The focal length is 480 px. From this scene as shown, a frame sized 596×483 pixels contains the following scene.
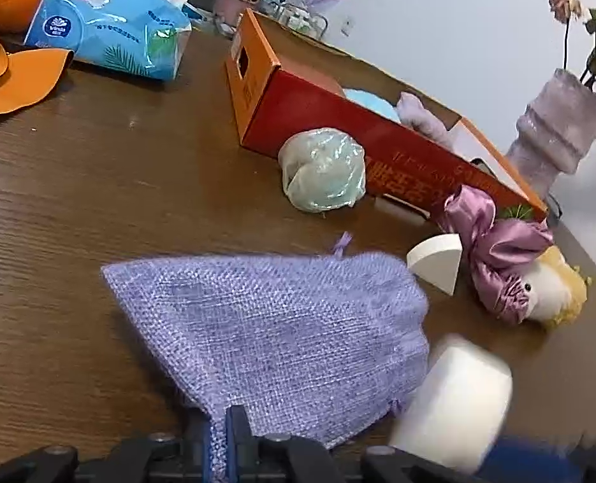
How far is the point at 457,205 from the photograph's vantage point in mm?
368

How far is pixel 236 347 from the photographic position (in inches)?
6.00

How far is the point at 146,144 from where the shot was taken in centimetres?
30.1

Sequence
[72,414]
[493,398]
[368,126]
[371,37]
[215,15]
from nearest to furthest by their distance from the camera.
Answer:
[72,414], [493,398], [368,126], [371,37], [215,15]

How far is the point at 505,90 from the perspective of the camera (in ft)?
3.710

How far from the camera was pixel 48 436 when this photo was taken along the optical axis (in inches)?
5.22

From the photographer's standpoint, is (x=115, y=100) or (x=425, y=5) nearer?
(x=115, y=100)

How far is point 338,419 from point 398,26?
5.572 ft

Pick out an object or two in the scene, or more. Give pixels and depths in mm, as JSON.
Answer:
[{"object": "pink scrunchie", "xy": [494, 251], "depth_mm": 348}, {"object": "tissue pack", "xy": [115, 31], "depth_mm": 338}, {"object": "red box", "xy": [382, 149], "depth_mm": 380}, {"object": "plush toy", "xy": [554, 292], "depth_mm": 375}, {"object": "white wedge", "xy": [436, 260], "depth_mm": 339}, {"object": "purple pouch", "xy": [274, 333], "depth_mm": 157}]

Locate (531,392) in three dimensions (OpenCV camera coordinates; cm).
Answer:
(17.9, 10.5, 31.4)

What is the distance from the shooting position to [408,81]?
1491 millimetres

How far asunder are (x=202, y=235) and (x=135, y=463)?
183 mm

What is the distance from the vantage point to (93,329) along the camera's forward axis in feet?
0.575

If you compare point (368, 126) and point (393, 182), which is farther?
point (393, 182)

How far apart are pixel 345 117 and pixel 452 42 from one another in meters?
1.198

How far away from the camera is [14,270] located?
0.577 feet

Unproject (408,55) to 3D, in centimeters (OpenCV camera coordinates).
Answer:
(39.1, -63.4, 151.1)

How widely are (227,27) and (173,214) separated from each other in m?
2.517
